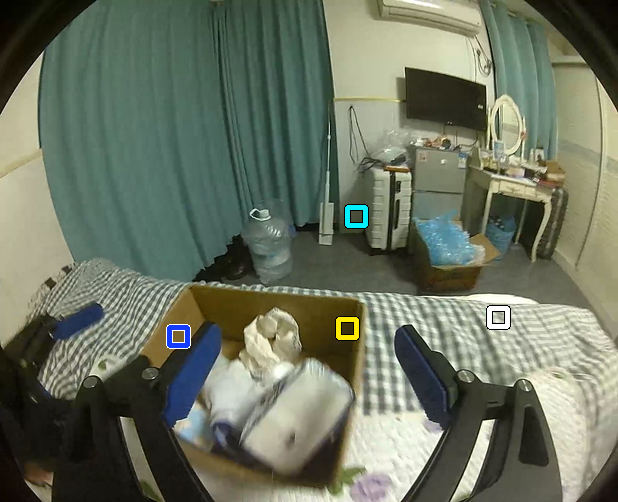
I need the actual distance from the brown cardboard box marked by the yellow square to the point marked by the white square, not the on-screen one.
28.9 cm
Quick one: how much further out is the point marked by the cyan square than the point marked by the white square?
165.7 cm
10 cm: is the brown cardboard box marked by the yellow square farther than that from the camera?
Yes
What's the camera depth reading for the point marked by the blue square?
25.0 cm
